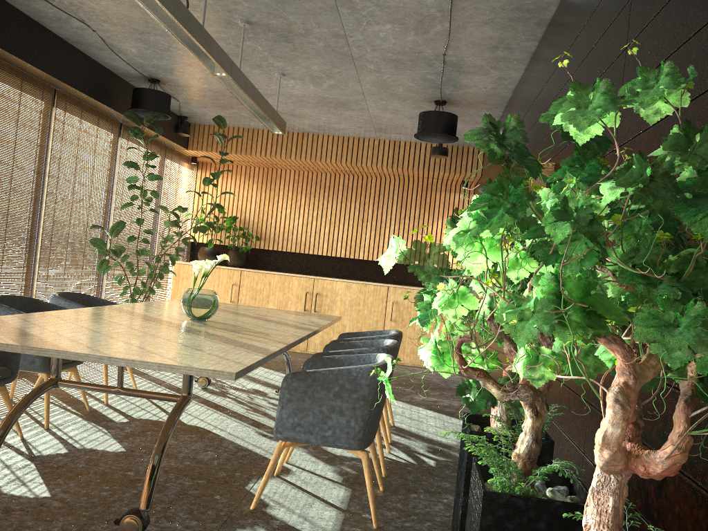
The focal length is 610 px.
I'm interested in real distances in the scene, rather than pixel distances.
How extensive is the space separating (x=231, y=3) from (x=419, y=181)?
19.4 ft

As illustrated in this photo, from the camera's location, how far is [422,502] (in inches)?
157

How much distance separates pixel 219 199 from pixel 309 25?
604cm

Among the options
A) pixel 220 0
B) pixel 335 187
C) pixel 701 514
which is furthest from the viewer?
pixel 335 187

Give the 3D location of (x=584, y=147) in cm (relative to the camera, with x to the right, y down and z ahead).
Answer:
(48, -25, 128)

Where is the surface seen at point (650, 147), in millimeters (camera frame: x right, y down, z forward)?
(1075, -427, 2219)

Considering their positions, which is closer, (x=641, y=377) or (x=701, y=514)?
(x=641, y=377)

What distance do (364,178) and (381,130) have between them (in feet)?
5.95

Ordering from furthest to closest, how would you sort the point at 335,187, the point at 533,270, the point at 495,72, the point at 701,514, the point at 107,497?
the point at 335,187
the point at 495,72
the point at 107,497
the point at 701,514
the point at 533,270

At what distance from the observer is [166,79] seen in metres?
7.38

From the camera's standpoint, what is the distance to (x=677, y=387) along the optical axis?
1796 millimetres

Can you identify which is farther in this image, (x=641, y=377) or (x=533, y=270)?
(x=533, y=270)

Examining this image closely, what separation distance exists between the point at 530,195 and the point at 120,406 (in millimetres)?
5223

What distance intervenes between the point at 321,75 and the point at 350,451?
4297mm

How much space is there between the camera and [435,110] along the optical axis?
24.2ft

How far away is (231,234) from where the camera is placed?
10489mm

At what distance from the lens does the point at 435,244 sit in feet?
3.85

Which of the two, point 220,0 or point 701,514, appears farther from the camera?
point 220,0

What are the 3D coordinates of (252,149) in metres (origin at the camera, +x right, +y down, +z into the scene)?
(-1.59, -1.82, 9.65)

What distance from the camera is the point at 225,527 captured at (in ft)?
10.9

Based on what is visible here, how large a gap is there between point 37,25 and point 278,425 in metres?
4.74

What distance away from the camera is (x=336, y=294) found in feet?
32.9

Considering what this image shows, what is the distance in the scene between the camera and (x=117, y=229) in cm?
764
